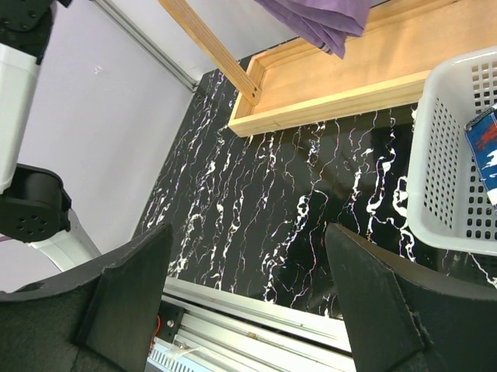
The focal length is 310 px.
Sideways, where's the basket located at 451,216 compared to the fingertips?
Right 26.0 centimetres

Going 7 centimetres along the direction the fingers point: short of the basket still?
Yes

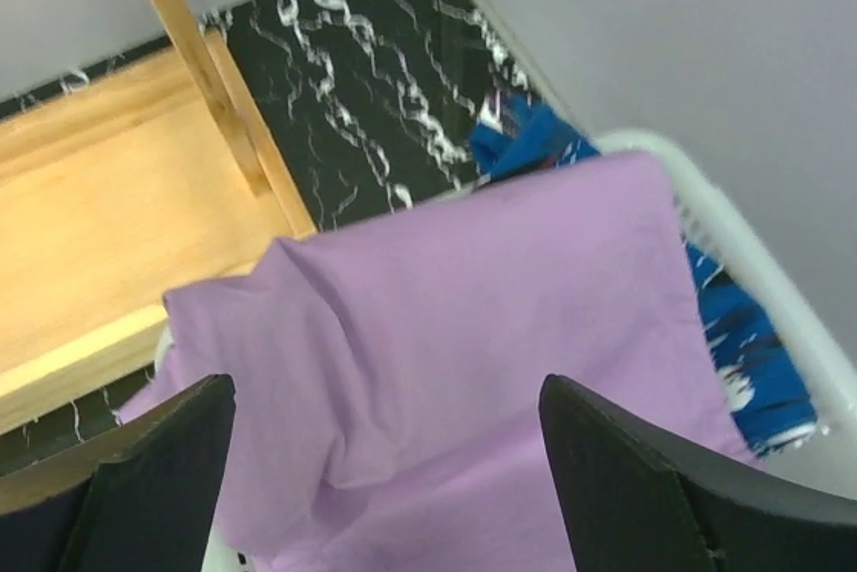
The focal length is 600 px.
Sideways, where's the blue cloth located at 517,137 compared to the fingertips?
Right 7.2 centimetres

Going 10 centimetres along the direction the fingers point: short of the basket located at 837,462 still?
No

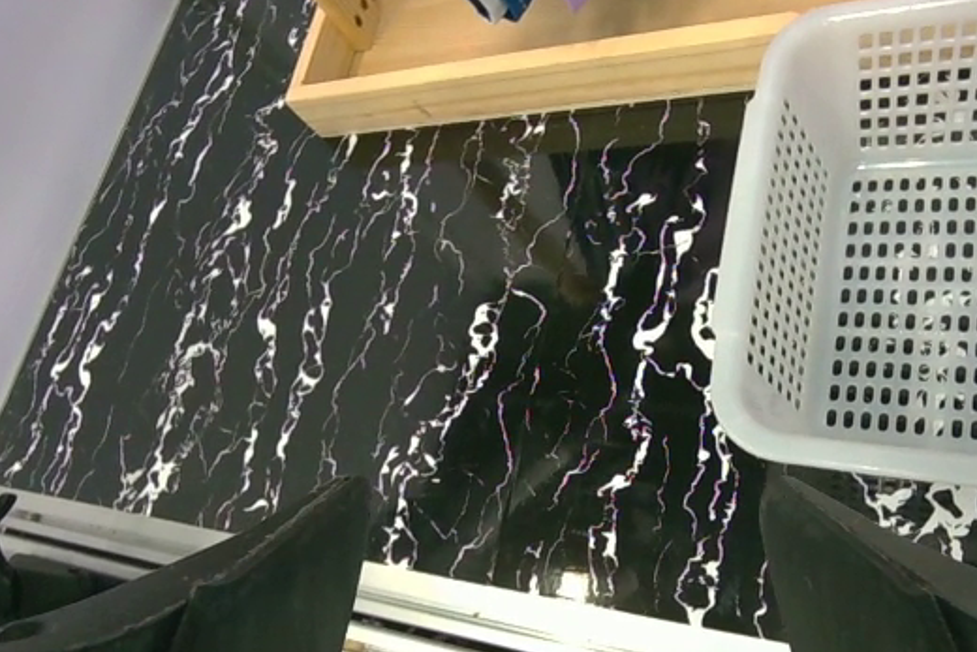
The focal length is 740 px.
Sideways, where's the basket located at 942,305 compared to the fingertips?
Right 22.1 centimetres

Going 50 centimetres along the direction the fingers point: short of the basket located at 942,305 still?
No

